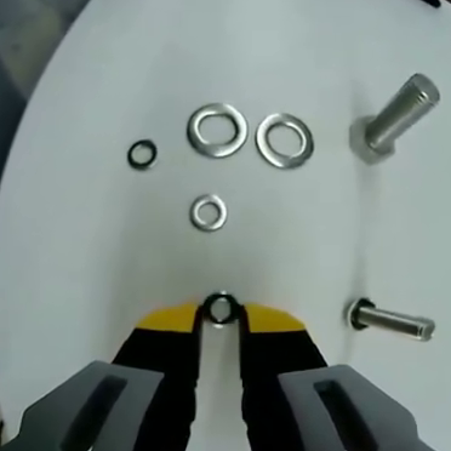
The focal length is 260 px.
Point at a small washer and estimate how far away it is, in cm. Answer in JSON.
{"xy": [207, 199], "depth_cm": 13.6}
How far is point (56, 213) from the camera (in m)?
0.14
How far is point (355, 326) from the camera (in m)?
0.11
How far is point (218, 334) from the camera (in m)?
0.12
